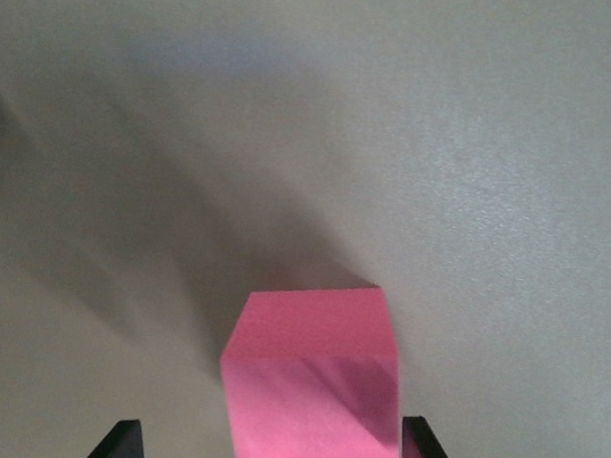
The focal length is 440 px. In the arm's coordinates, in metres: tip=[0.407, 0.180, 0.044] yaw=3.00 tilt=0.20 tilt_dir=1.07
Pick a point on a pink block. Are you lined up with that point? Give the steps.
Pink block: pixel (311, 358)
Where the gripper would land: (273, 423)
Gap right in the picture ≈ 0.015 m
Gap up in the picture ≈ 0.032 m
Picture right, in the arm's axes = (cos(yaw), sin(yaw)) = (cos(3.00), sin(3.00)) = (-0.990, 0.141)
Picture up, in the arm's axes = (-sin(yaw), cos(yaw)) = (-0.141, -0.990)
Move = gap right · picture right + gap up · picture up = 0.015 · (-0.990, 0.141) + 0.032 · (-0.141, -0.990) = (-0.019, -0.030) m
Goal = tip + move = (0.407, 0.180) + (-0.019, -0.030) = (0.388, 0.150) m
Length of the move = √((-0.019)² + (-0.030)²) = 0.036 m
Lined up (within 0.02 m)? 0.036 ≥ 0.02, so no
